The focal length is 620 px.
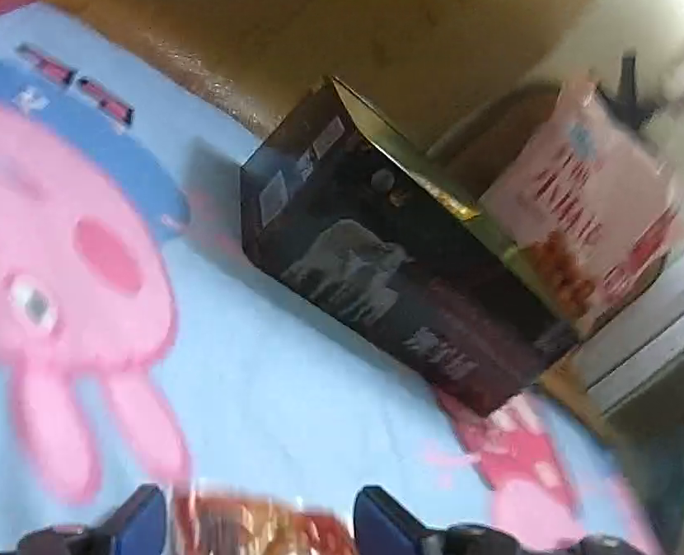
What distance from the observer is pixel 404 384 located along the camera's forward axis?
329 millimetres

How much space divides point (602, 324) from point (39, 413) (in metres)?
0.778

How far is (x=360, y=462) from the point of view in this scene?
0.801 feet

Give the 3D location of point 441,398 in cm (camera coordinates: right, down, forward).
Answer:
(5.9, 7.0, 35.2)

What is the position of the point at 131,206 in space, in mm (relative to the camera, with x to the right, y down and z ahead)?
(-89, -32, 253)

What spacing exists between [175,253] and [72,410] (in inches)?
4.28

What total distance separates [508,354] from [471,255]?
0.078 metres

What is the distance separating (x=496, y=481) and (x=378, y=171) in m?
0.186

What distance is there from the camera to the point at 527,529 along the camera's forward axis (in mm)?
320

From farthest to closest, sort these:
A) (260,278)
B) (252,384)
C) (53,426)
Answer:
(260,278) → (252,384) → (53,426)

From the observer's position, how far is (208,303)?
0.243m

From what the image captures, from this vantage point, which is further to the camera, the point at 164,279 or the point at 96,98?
the point at 96,98

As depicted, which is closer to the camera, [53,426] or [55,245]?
[53,426]

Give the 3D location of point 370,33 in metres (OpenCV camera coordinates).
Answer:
(0.027, -0.200, 0.474)

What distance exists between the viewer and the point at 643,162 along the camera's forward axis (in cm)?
54.5

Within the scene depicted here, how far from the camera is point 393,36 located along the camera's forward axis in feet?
1.572

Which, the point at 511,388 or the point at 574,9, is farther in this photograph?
the point at 574,9

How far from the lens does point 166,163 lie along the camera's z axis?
308mm

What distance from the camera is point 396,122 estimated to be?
53.9cm

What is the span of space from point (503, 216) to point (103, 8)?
37.3 cm

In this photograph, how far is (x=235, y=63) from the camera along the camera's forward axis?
0.466m

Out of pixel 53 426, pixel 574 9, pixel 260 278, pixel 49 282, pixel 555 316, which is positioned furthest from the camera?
pixel 574 9

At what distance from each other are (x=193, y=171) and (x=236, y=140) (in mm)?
103
